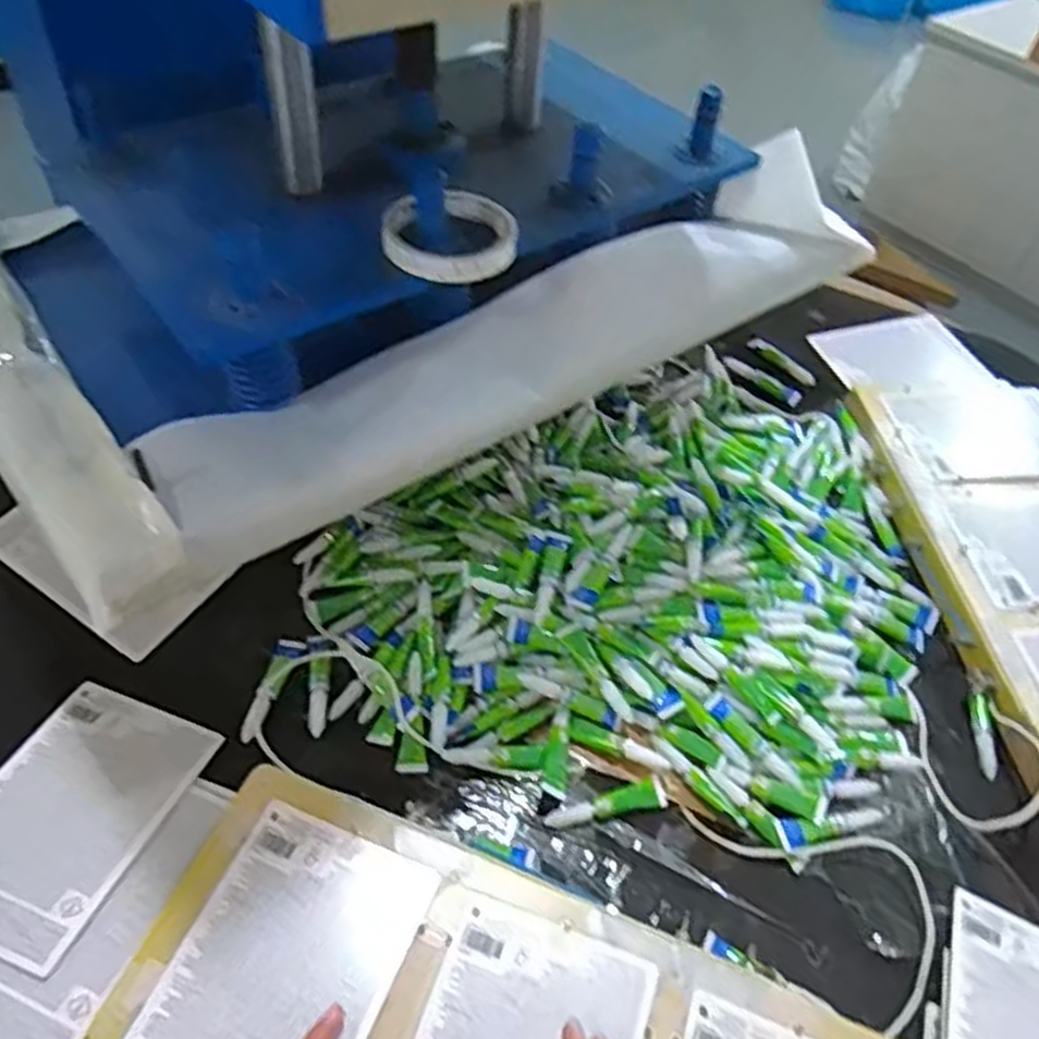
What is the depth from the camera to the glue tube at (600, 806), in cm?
56.7
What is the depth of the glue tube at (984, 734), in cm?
62.4
